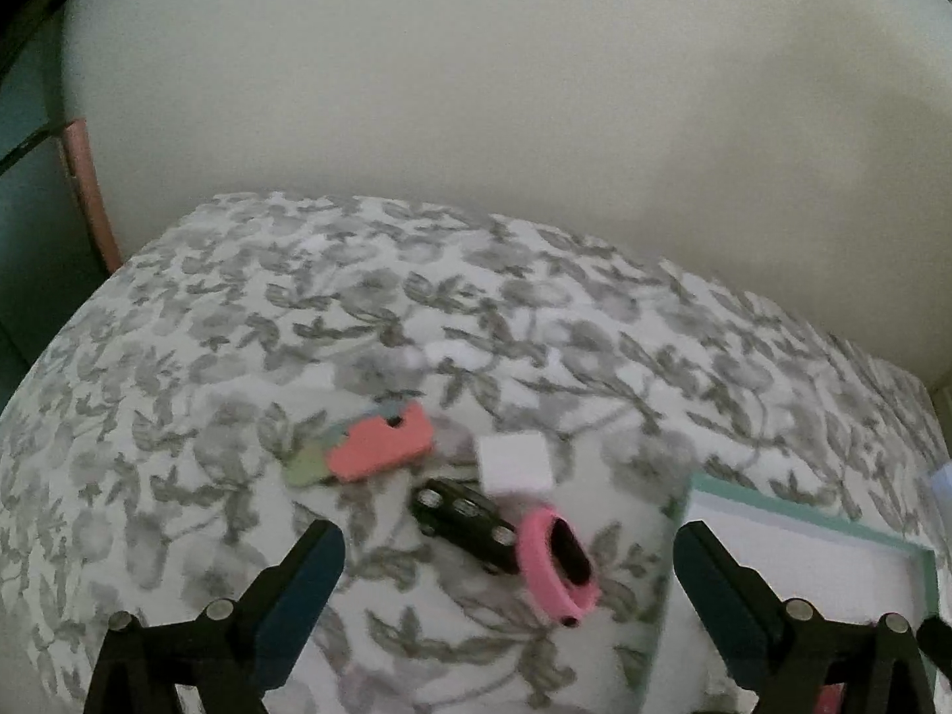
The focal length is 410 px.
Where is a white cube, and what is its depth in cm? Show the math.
Location: (515, 466)
Opposite edges: (479, 467), (550, 461)
Size in the image = √((550 - 479)² + (467 - 461)²) = 71 px
Real size ≈ 4.1 cm
Distance = focal length × real size / size in the image = 410 × 4.1 / 71 = 23.7 cm
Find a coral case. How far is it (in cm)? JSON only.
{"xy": [380, 449], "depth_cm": 24.0}
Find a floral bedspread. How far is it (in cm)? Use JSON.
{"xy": [443, 327], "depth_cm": 33.4}
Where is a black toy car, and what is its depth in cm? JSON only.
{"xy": [466, 525], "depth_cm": 20.4}
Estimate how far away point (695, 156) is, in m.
0.365
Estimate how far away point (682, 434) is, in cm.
27.1
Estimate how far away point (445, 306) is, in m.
0.351
